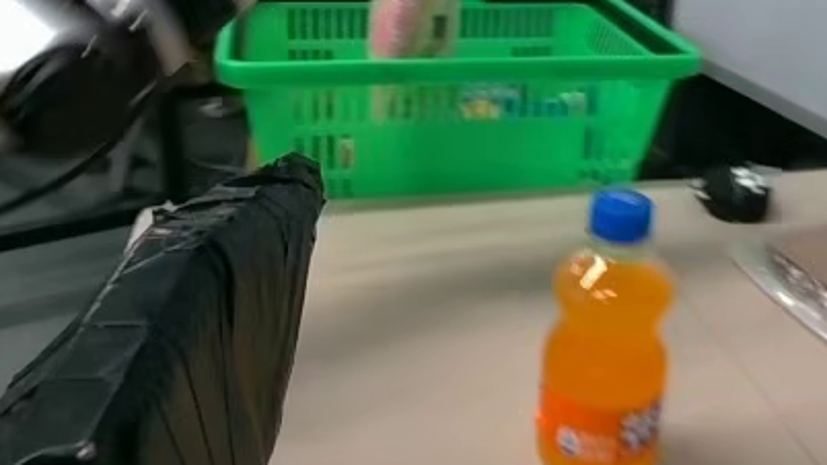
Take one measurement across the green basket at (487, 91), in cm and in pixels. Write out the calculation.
Physical span ≈ 37.3 cm
Edges: (232, 87), (668, 95)
Span in pixels = √((668 - 232)² + (95 - 87)²) = 436 px
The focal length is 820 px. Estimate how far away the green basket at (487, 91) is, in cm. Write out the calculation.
Distance from the camera = focal length · physical span / span in pixels = 820 · 37.3 / 436 = 70.2 cm
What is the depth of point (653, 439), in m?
0.38
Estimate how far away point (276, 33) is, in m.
0.83
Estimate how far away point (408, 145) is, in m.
0.70
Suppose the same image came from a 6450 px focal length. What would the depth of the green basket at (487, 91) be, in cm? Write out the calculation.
Distance from the camera = focal length · physical span / span in pixels = 6450 · 37.3 / 436 = 551.8 cm
